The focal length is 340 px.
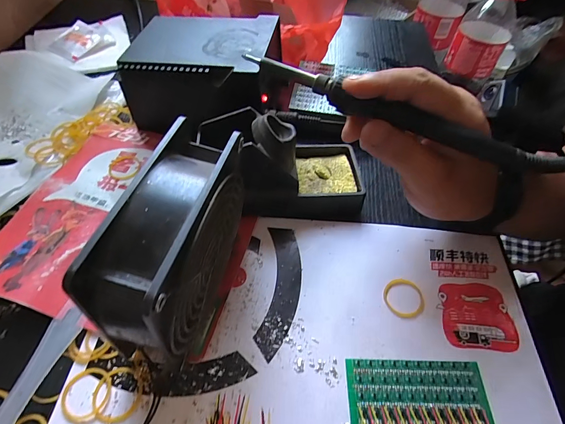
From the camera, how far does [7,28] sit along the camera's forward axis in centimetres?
55.6

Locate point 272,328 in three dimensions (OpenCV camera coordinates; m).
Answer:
(-0.007, 0.086, 0.254)

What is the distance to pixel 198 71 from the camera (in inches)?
12.08

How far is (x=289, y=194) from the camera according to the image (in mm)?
300

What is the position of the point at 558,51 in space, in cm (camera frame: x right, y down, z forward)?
(83.8, -48.7, 104.0)

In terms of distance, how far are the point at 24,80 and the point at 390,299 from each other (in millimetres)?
467

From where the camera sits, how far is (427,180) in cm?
22.7

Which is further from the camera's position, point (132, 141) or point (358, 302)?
point (132, 141)

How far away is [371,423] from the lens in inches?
8.54

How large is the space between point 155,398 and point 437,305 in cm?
21.5

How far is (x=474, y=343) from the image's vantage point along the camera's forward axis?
0.826ft

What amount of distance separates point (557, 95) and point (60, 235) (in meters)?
1.414

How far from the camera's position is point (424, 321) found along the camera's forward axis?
10.25 inches

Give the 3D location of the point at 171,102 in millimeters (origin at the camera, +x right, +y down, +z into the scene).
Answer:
(-110, -109, 341)

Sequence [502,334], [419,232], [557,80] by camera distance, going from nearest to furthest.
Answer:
[502,334], [419,232], [557,80]

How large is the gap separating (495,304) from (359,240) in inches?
4.53

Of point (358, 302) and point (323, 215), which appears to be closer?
point (358, 302)

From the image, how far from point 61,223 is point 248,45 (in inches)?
9.23

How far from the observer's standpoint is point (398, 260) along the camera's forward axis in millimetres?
292

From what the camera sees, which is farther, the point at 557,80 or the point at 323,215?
the point at 557,80

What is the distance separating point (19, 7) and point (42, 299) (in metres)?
0.527

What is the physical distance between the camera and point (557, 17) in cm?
88.1

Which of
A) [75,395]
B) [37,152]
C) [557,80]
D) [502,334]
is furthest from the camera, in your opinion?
[557,80]
